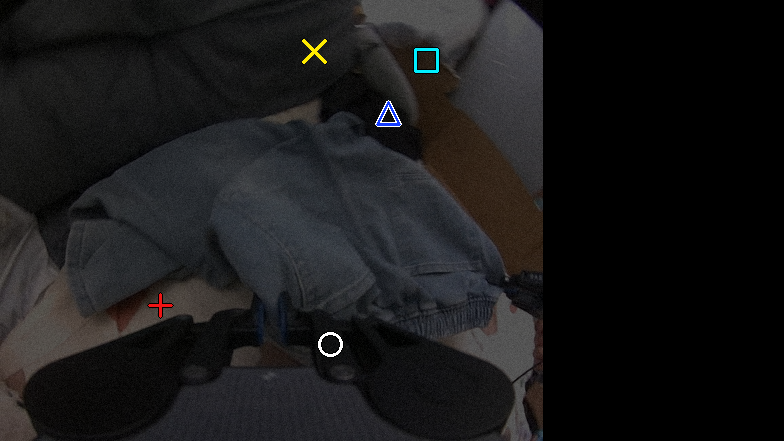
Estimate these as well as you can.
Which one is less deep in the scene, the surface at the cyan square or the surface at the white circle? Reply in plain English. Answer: Of the surface at the cyan square and the surface at the white circle, the camera is closer to the surface at the white circle.
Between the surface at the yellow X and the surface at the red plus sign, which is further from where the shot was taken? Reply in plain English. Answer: Of the pair the surface at the red plus sign and the surface at the yellow X, the one farther out is the surface at the yellow X.
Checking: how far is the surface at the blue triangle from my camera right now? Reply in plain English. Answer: The surface at the blue triangle sits 43.4cm from the camera.
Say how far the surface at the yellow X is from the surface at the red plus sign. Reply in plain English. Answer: From the surface at the yellow X to the surface at the red plus sign it is 45.7cm.
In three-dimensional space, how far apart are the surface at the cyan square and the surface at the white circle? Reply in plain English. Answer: The 3D distance between the surface at the cyan square and the surface at the white circle comes to 79.8cm.
